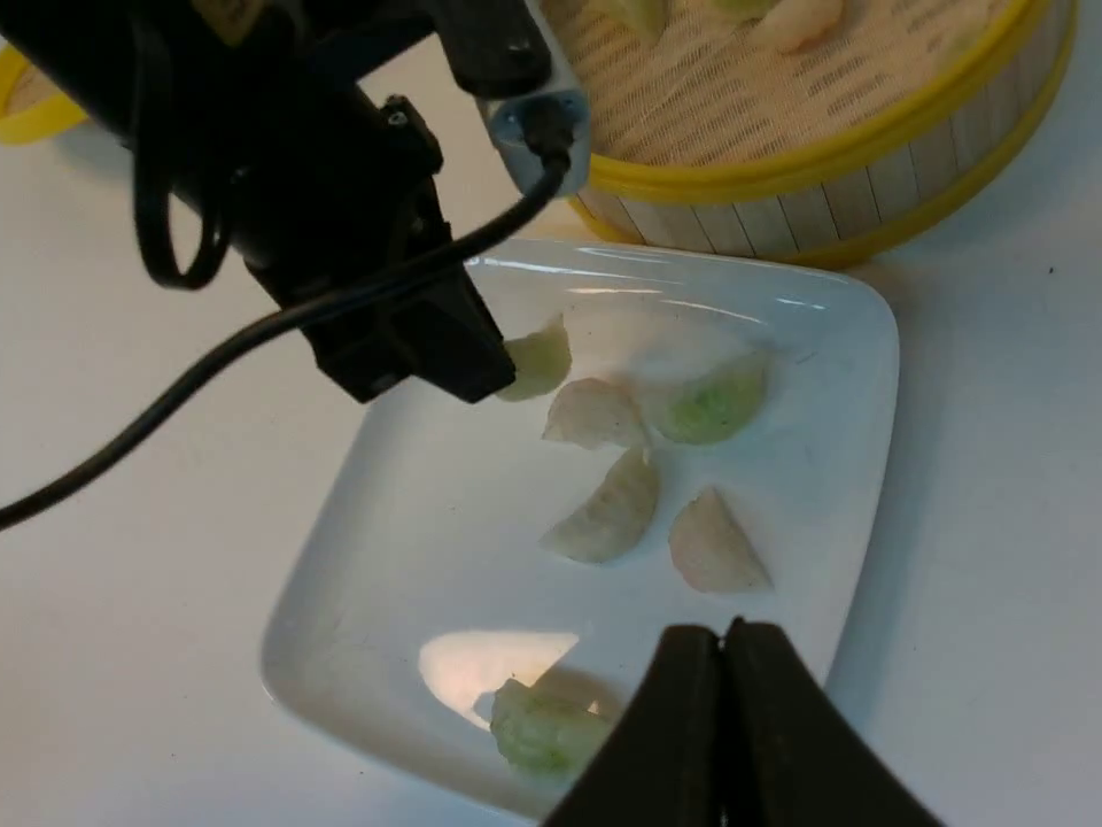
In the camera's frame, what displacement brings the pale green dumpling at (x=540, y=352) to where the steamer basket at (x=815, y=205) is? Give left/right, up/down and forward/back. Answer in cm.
Right by 11.1 cm, up by 5.8 cm and back by 0.9 cm.

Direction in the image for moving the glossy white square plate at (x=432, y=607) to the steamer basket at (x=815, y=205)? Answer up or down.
Up.

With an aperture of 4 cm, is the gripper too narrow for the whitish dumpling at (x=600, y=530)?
Nope.

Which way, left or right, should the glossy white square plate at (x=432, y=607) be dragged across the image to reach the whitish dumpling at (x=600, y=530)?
Right.

